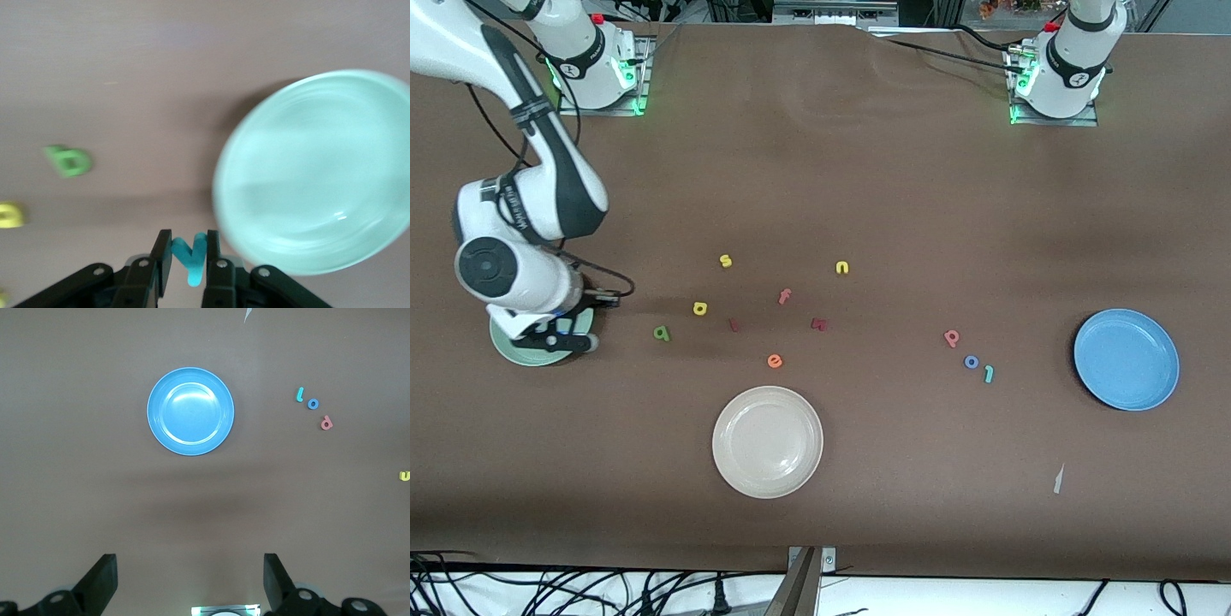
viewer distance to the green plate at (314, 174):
240 mm.
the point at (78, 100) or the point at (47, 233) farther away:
The point at (47, 233).
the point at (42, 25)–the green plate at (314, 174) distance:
264 mm.
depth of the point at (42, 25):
188 mm.
